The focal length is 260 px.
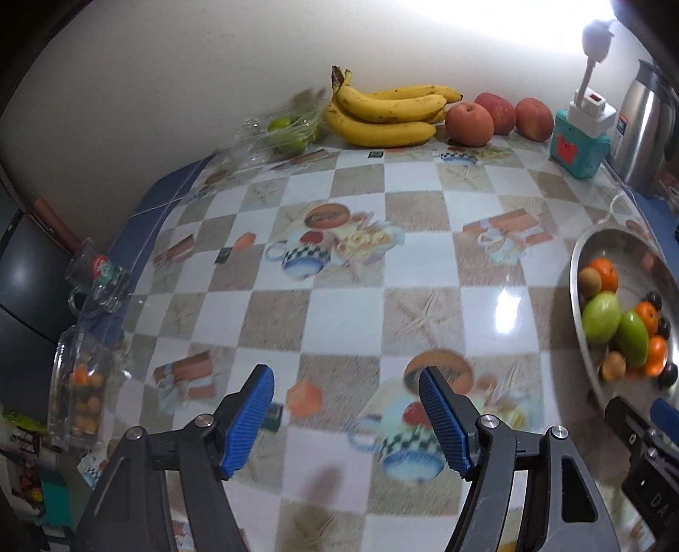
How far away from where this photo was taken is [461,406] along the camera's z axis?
0.08 meters

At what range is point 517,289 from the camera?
19.5 cm

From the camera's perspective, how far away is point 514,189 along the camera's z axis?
247 mm

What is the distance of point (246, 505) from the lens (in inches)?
6.14

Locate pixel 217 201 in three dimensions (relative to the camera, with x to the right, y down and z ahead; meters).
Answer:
(-0.201, -0.154, 0.358)

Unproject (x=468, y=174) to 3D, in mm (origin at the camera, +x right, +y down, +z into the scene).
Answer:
(155, -155, 271)

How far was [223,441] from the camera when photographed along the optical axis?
6.4 centimetres

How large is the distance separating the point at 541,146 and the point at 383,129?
0.28m

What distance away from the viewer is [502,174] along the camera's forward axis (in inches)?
10.31

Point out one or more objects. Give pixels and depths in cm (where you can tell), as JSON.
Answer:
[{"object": "plain white wall", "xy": [178, 85]}, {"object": "table", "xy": [425, 263], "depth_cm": 22.9}]

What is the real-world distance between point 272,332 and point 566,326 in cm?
26.9

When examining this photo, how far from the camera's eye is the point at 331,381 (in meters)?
0.20

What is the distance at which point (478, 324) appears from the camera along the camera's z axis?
0.19 meters

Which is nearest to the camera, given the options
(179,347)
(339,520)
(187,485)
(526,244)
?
(187,485)

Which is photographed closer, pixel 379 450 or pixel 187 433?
pixel 187 433

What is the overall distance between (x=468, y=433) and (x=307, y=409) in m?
0.15

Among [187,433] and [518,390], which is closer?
[187,433]

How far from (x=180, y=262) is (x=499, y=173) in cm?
45.2
